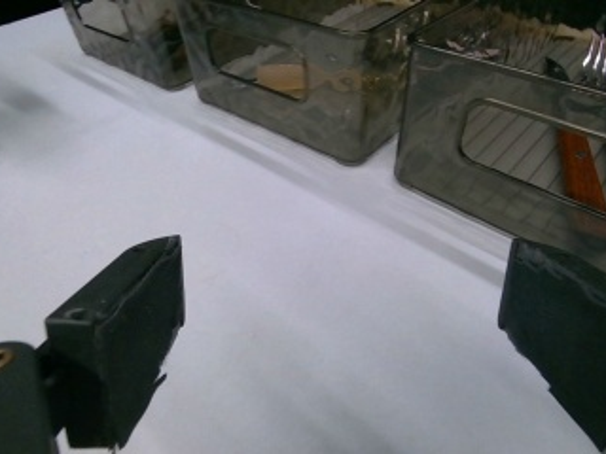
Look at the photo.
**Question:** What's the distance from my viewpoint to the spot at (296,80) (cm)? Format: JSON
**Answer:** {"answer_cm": 23}

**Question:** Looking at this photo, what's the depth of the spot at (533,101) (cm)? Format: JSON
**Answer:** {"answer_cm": 15}

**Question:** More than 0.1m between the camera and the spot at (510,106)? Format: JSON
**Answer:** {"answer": true}

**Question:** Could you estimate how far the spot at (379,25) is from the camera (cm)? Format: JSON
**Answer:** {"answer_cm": 19}

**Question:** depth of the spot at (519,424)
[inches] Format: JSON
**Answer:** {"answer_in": 5}

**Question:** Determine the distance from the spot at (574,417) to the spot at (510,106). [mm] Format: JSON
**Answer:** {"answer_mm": 122}

